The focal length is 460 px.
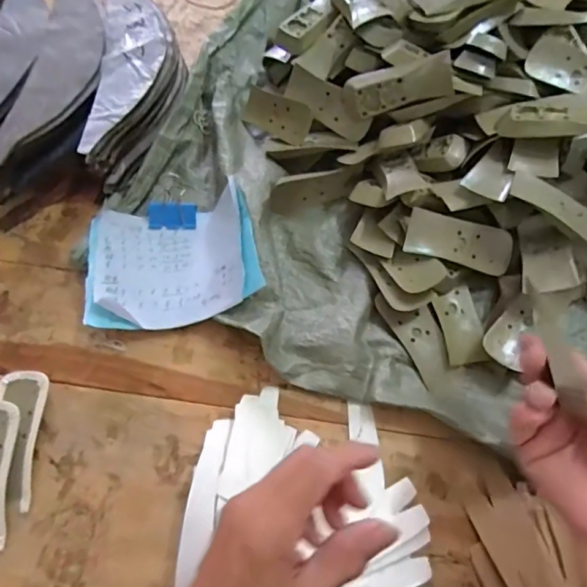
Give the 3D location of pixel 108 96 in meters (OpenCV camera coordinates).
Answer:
(-0.196, -0.209, 0.489)

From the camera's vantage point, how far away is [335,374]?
0.427m

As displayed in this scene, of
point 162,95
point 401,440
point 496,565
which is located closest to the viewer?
point 496,565

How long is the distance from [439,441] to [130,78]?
1.600 feet

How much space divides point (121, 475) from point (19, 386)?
12.8 cm

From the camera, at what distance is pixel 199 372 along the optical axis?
17.65 inches

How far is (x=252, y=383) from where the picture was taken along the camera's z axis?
1.453 feet

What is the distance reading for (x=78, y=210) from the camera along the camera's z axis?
0.534 metres

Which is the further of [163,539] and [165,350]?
[165,350]

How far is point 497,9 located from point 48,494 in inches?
25.71

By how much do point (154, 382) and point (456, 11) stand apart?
49.7 centimetres

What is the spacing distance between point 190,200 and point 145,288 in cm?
12.3

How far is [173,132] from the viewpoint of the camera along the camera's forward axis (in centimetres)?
52.6

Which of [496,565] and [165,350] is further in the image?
[165,350]

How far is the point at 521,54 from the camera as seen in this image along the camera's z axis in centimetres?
50.1

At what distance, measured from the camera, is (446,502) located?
0.393 meters

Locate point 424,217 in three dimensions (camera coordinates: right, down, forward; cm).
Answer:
(12.7, -7.4, 44.7)

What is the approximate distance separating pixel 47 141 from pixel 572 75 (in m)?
0.565

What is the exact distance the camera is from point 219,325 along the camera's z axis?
46.0 cm

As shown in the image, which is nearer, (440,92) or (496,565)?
(496,565)

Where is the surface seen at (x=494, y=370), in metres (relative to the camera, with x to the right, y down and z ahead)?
(0.191, 0.073, 0.439)

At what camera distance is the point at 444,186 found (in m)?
0.467

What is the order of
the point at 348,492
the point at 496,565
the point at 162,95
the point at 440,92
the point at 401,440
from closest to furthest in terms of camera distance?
the point at 348,492
the point at 496,565
the point at 401,440
the point at 440,92
the point at 162,95
